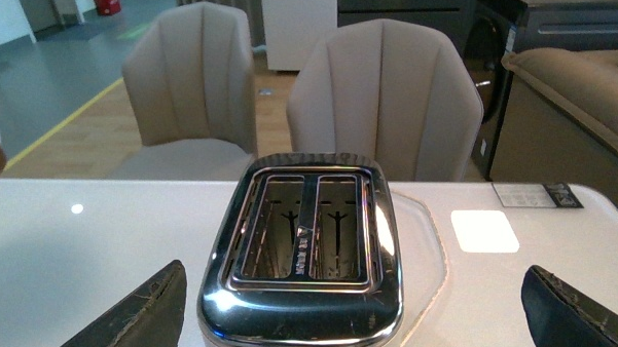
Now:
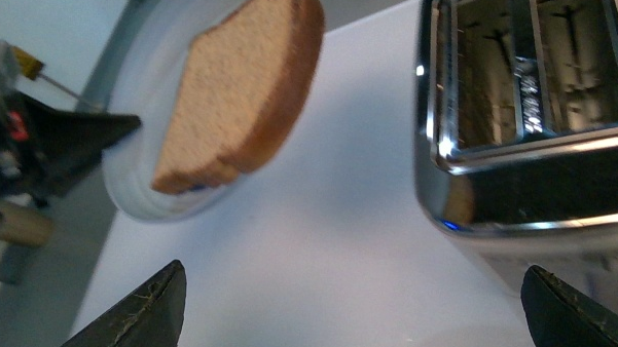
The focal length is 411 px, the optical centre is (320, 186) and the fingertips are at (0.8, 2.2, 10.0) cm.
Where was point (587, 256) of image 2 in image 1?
out of view
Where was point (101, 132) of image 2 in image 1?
out of view
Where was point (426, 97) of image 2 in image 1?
[229, 233]
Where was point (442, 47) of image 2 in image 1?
[251, 205]
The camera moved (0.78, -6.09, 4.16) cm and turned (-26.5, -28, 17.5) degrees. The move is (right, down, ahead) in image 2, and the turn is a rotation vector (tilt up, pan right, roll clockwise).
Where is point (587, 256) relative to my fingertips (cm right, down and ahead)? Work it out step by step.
Same point in image 1: out of view, so can't triangulate
Estimated depth ≈ 22.4 cm
Right of the camera ≈ 14.8 cm
Down from the camera ≈ 3.9 cm
Offset = (right, down, depth) - fingertips = (14.8, 3.9, 22.4) - (0.8, 2.2, 10.0) = (14.0, 1.7, 12.4) cm
Between the fingers? no
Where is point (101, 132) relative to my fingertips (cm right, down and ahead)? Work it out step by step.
Same point in image 1: out of view, so can't triangulate
Estimated depth ≈ 30.0 cm
Right of the camera = (x - centre x) × depth / focal length = (101 - 320) × 30.0 / 411 = -16.0 cm
Down from the camera = (y - centre y) × depth / focal length = (132 - 186) × 30.0 / 411 = -3.9 cm
Offset = (right, down, depth) - fingertips = (-16.0, -3.9, 30.0) - (0.8, 2.2, 10.0) = (-16.8, -6.1, 20.0) cm
Between the fingers? no
